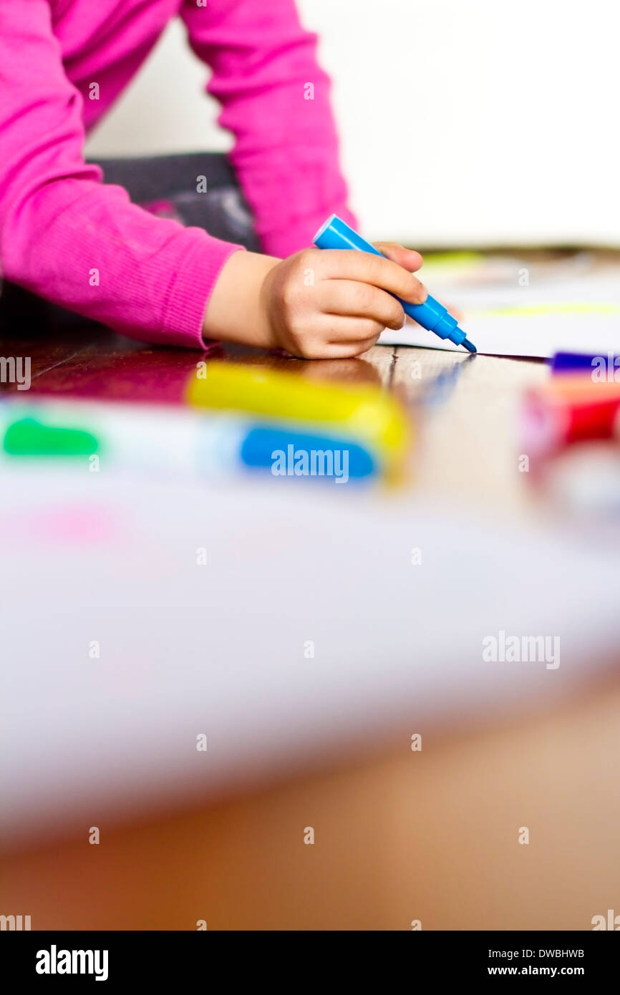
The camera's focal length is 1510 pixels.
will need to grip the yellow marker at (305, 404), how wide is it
19 millimeters.
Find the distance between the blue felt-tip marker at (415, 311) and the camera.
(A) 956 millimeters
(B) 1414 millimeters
A
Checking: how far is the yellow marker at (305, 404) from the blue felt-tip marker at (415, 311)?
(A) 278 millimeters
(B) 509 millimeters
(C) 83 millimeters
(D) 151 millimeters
A
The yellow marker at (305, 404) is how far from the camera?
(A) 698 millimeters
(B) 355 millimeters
A
